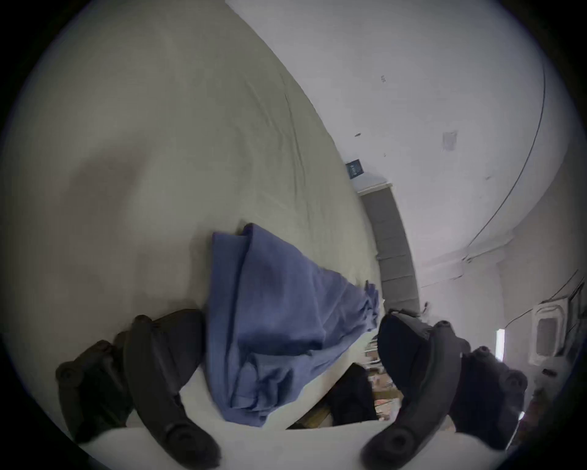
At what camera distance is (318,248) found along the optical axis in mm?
329

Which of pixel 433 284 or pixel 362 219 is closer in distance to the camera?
pixel 362 219

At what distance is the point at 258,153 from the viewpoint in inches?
8.80

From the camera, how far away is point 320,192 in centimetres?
43.2

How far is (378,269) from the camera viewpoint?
3.609 ft

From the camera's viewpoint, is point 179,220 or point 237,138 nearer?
point 179,220

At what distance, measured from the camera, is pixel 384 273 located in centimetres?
110.6

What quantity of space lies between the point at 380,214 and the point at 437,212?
4.526ft

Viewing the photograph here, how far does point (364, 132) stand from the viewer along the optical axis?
0.996 m

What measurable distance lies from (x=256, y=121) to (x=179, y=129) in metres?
0.156

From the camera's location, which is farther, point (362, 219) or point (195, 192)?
point (362, 219)

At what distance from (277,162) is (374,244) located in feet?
3.688

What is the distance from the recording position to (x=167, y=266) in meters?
0.092

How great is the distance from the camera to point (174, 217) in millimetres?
104

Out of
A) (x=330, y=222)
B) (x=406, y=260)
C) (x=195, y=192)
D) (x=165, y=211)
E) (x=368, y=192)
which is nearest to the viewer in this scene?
(x=165, y=211)

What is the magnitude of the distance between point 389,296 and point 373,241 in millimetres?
408

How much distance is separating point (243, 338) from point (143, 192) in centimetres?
12.1

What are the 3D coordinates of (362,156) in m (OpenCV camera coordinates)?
(0.530, -0.618, 1.193)

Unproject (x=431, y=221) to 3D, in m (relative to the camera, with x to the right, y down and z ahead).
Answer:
(2.059, -0.206, 2.069)

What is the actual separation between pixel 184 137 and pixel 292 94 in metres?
0.641

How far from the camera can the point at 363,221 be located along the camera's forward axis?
43.99 inches

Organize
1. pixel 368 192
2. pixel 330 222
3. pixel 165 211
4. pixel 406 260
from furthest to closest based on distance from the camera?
1. pixel 368 192
2. pixel 406 260
3. pixel 330 222
4. pixel 165 211

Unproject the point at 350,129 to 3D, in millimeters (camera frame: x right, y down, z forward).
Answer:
(384, -716, 990)
